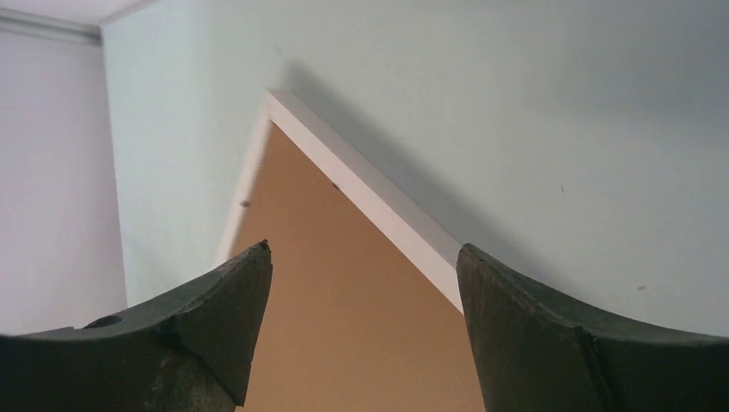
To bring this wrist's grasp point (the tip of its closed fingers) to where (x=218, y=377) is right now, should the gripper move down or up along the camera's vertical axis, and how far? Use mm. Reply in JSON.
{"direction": "down", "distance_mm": 28}

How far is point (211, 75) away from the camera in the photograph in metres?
0.410

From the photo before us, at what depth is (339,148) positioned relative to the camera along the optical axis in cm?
27.3

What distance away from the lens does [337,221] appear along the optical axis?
11.24 inches

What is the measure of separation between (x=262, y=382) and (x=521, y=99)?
0.362 meters

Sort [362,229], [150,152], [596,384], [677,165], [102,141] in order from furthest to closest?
1. [102,141]
2. [150,152]
3. [362,229]
4. [677,165]
5. [596,384]

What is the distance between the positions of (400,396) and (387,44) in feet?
0.806

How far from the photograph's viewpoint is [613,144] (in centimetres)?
17.3

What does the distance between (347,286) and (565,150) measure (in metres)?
0.177

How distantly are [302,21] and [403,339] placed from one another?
26.0 cm

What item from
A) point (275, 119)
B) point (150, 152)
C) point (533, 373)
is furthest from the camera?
point (150, 152)

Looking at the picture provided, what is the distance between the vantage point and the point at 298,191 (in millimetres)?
311

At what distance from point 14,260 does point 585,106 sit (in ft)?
2.870

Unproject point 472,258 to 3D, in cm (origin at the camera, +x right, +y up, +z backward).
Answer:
(3.6, -1.8, -12.9)

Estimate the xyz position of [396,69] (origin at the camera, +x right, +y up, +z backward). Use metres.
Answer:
(0.019, 0.092, -0.247)

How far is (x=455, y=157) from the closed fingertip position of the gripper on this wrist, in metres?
0.105

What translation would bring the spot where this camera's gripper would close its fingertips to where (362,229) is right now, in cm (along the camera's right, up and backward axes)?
(-0.2, 0.0, -12.1)

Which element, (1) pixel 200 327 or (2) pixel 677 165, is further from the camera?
(2) pixel 677 165

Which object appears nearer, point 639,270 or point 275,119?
point 639,270

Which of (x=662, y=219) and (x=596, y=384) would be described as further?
(x=662, y=219)

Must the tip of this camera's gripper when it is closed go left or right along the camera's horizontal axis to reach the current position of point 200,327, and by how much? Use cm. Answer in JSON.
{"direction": "left", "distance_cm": 3.7}

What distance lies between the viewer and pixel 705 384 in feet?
0.149

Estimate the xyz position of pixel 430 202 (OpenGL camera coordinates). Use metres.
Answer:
(0.041, 0.003, -0.242)

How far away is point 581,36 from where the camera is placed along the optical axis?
176 mm

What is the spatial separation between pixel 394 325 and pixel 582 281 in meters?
0.125

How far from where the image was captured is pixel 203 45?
0.414 meters

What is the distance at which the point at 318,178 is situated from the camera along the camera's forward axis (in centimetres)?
29.4
